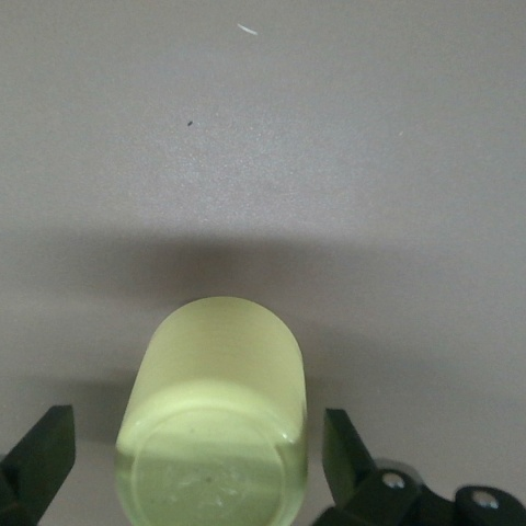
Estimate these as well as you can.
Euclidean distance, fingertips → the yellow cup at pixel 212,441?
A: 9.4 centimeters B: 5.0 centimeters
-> B
